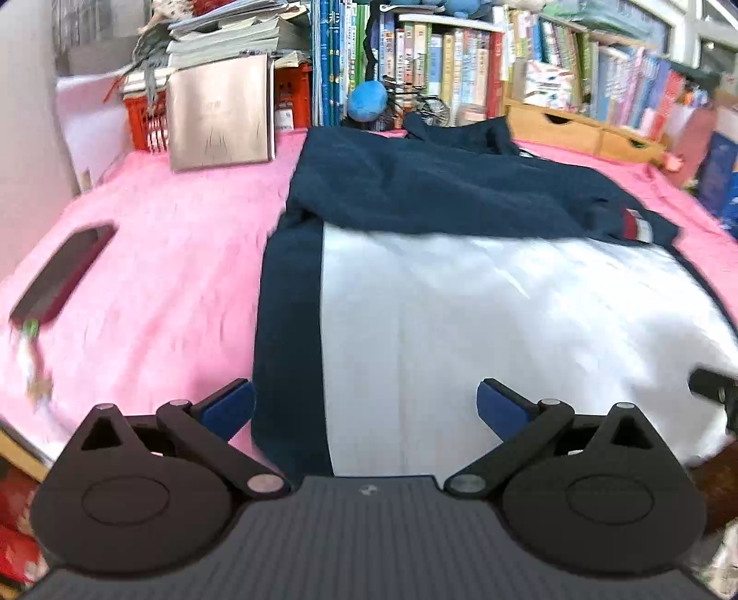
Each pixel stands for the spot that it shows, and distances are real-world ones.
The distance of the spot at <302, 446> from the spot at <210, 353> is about 84 millimeters.
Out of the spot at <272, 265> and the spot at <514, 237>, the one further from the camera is the spot at <514, 237>.
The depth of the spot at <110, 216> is 340 millimeters.
